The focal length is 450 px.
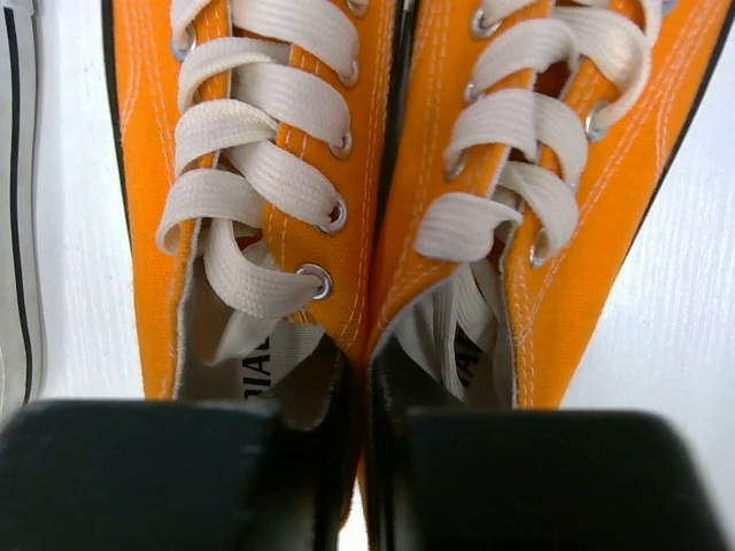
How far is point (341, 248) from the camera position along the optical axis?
0.339ft

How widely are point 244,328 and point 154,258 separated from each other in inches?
1.07

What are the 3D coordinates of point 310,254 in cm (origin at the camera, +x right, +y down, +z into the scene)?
(-1.3, -0.5, 10.1)

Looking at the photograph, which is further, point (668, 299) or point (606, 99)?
point (668, 299)

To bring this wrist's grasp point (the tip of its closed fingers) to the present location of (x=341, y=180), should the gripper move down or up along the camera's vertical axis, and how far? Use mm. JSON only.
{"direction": "up", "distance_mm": 39}

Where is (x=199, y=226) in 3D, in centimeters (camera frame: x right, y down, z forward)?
(-3.7, -1.0, 9.8)

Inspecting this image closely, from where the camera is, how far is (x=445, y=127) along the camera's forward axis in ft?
0.33

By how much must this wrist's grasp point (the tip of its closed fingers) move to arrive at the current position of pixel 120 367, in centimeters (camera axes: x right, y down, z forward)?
(-10.0, 2.0, 3.4)

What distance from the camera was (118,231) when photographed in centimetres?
17.2

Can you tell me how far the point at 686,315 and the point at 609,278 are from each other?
74 millimetres

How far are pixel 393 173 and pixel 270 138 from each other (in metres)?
0.03

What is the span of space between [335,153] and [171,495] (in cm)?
8.2

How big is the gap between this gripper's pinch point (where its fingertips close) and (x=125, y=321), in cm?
10.0

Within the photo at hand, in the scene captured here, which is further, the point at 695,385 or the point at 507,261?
the point at 695,385

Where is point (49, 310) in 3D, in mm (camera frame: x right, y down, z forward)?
(-130, 15, 182)

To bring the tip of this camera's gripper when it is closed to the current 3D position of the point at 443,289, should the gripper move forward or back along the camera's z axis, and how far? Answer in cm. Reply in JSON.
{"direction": "back", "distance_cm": 3.3}

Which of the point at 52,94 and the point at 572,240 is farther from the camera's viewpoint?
the point at 52,94

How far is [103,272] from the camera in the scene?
0.18 meters

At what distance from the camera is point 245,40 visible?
0.315 ft

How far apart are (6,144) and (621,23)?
19.0cm

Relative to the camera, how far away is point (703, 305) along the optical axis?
15.8 cm

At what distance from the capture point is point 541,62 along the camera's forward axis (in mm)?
94

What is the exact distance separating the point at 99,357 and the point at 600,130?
0.640ft

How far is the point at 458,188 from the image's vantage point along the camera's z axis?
0.10 m

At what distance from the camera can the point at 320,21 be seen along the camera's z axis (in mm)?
96
